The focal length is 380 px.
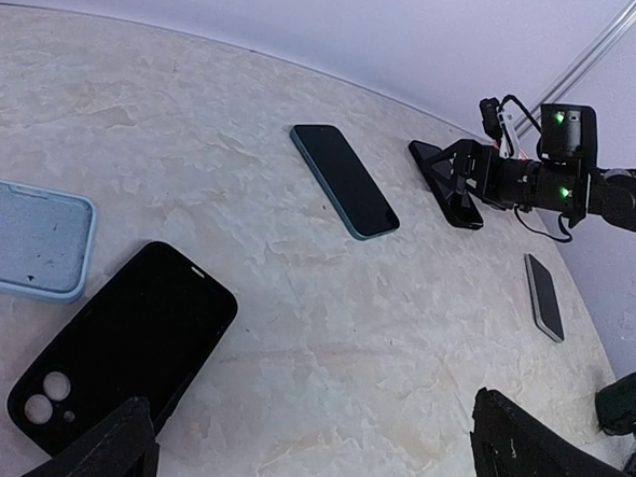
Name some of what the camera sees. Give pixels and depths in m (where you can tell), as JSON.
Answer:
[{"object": "light blue case", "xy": [22, 237], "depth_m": 0.191}, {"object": "phone", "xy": [446, 173]}, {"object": "empty black case", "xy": [124, 345], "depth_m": 0.195}]

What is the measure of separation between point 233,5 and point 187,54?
11.2 centimetres

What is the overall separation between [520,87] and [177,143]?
73.7 cm

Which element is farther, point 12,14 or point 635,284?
point 635,284

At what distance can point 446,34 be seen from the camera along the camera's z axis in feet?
1.831

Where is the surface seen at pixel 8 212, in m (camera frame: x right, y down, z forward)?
(-0.204, -0.016, 0.192)

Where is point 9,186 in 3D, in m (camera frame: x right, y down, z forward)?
(-0.212, -0.035, 0.200)

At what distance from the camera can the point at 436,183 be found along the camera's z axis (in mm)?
493

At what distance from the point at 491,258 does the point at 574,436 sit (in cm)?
27.4

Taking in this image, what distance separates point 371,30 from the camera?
0.527 m

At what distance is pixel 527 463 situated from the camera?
0.217 feet

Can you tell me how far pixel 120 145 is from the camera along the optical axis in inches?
10.89

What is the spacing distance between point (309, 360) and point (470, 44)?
610 millimetres

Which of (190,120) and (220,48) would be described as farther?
(220,48)

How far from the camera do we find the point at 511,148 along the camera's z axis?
0.432 m

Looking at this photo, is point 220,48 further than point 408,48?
No

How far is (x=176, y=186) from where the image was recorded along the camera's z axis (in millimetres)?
284

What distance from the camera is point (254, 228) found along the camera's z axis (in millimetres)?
303
